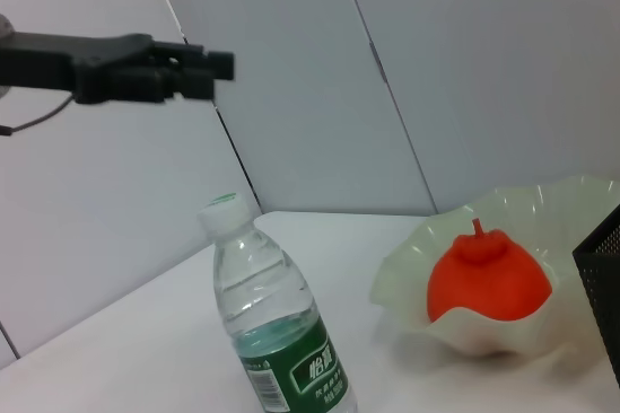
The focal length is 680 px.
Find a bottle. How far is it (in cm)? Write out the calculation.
Location: (274, 328)
Opposite edges: (227, 334), (313, 297)
Size in pixels = sqrt((313 - 227)^2 + (334 - 297)^2) = 94 px
Actual size: about 5.9 cm
Distance = focal length * actual size / size in pixels = 680 * 5.9 / 94 = 42.7 cm
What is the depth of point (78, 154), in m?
0.946
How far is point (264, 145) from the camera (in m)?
1.023
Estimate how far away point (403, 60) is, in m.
0.728
